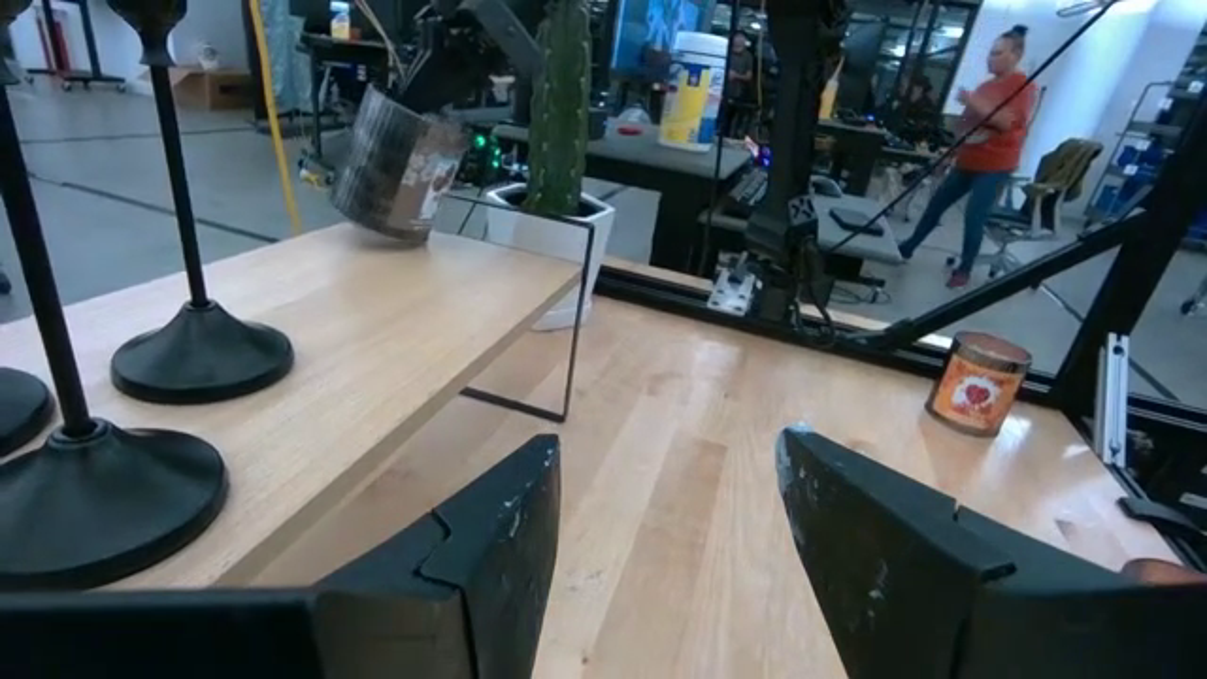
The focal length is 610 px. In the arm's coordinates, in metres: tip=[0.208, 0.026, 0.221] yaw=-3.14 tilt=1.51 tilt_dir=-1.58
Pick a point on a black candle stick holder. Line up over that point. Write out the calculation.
Black candle stick holder: at (212, 357)
Spot straight below the gripper: below the picture
Offset right in the picture ≈ -0.168 m
Offset up in the picture ≈ 0.141 m
Picture right, in the arm's axes = (cos(yaw), sin(yaw)) = (cos(-3.14), sin(-3.14)) = (-1.000, -0.002)
Picture up, in the arm's axes = (-sin(yaw), cos(yaw)) = (0.002, -1.000)
Move = offset right × picture right + offset up × picture up = -0.168 × (-1.000, -0.002) + 0.141 × (0.002, -1.000) = (0.168, -0.141) m
Target = tip + move = (0.208, 0.026) + (0.168, -0.141) = (0.376, -0.115) m
Distance to move = √(0.168² + (-0.141)²) = 0.219 m
Already lined up (within 0.02 m)? 0.219 ≥ 0.02, so no
